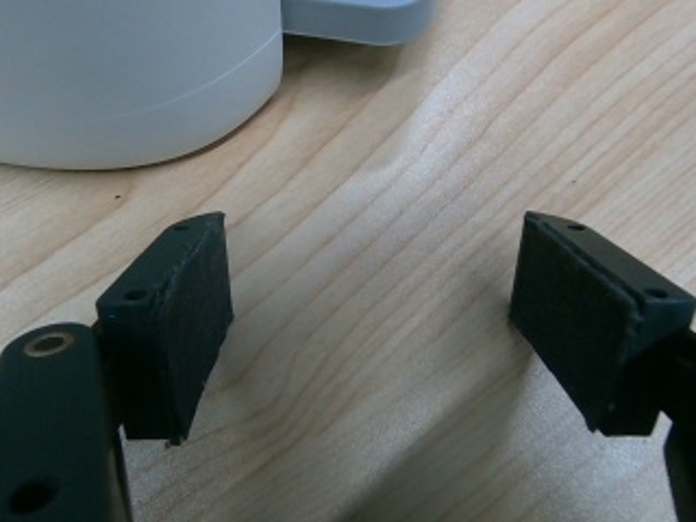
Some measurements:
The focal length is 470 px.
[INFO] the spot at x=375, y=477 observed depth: 9 centimeters
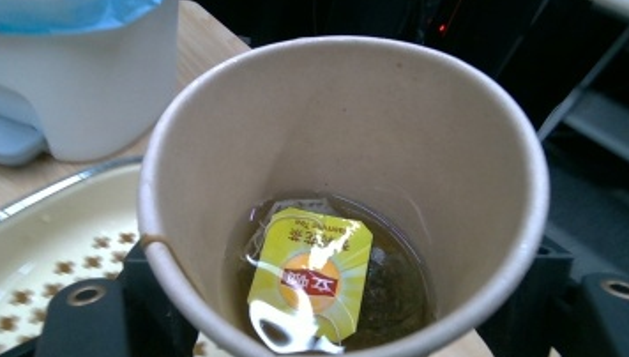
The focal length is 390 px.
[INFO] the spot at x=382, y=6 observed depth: 155 centimeters
